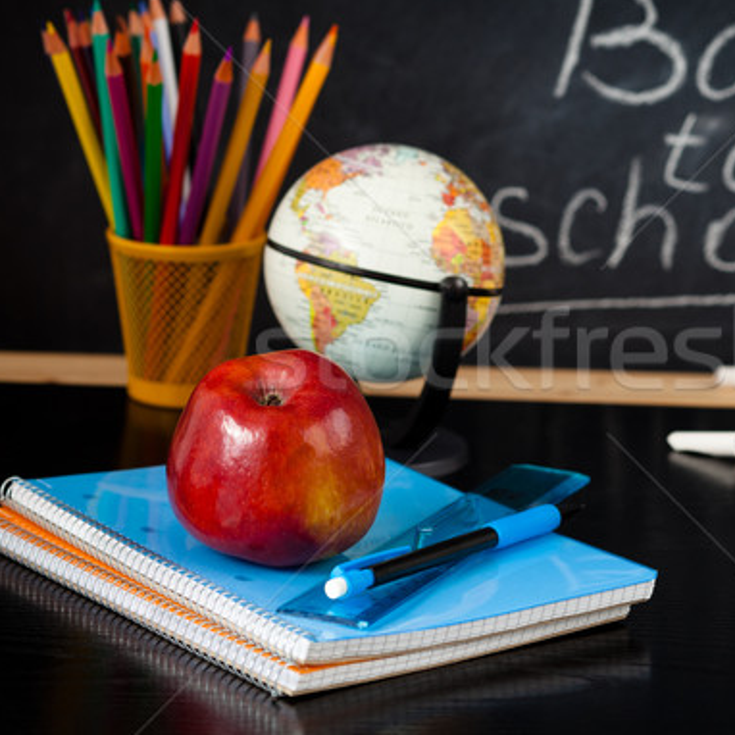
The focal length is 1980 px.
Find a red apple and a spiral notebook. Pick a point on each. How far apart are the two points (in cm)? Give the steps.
Red apple: at (278, 460), depth ≈ 68.5 cm
Spiral notebook: at (256, 589), depth ≈ 67.4 cm
Gap in the image plane ≈ 4.4 cm
Depth gap = 68.5 − 67.4 = 1.1 cm
Distance = √(gap in the image plane² + depth gap²) = √(4.4² + 1.1²) = 4.5 cm
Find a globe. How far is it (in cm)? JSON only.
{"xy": [381, 258], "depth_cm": 85.4}
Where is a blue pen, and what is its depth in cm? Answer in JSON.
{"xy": [443, 551], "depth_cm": 68.5}
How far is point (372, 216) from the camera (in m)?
0.86
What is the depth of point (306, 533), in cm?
68.9
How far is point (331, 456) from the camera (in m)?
0.69
